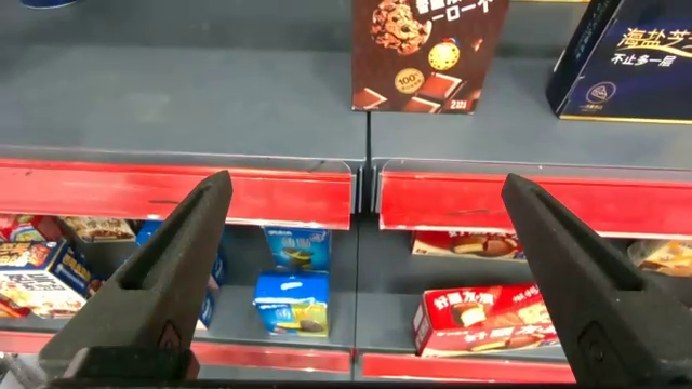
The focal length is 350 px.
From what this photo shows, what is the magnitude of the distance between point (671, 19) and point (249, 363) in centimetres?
65.8

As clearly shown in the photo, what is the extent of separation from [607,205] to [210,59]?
1.110 ft

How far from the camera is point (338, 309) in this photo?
2.015ft

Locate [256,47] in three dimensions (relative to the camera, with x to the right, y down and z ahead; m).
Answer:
(-0.085, -0.143, 0.341)

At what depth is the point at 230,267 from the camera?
64.9 cm

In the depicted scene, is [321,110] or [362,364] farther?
[362,364]

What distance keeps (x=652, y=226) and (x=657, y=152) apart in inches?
1.95

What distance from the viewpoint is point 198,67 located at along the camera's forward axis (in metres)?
0.315

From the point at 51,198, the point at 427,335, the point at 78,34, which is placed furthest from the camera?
the point at 427,335

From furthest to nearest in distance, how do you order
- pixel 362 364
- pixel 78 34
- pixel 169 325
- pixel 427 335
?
pixel 362 364, pixel 427 335, pixel 78 34, pixel 169 325

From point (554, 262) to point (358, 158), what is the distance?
0.518 feet

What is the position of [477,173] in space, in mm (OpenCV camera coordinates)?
(88, -14, 233)

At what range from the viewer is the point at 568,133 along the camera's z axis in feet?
0.814

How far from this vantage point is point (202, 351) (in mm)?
581

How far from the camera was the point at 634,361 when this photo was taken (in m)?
0.067

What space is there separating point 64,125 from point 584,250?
328 millimetres

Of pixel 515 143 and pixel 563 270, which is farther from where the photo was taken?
pixel 515 143

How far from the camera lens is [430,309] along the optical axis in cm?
48.8

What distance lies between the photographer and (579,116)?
0.837 feet

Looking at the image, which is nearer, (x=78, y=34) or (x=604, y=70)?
(x=604, y=70)

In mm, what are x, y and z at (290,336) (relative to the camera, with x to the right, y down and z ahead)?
(-89, 233, 578)

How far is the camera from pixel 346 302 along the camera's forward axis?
0.622 meters

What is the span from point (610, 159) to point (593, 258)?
0.189m
